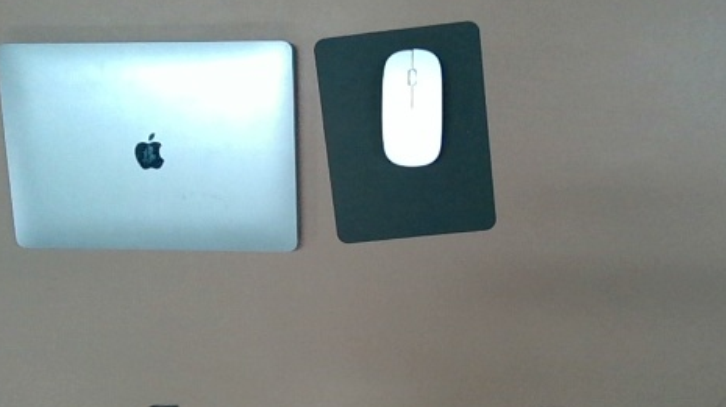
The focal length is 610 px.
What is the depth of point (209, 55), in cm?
59.8
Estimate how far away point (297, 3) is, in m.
0.597
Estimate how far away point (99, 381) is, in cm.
67.0
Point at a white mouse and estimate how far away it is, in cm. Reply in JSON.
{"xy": [411, 86], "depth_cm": 58.4}
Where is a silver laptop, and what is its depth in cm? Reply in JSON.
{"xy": [147, 145], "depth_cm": 61.6}
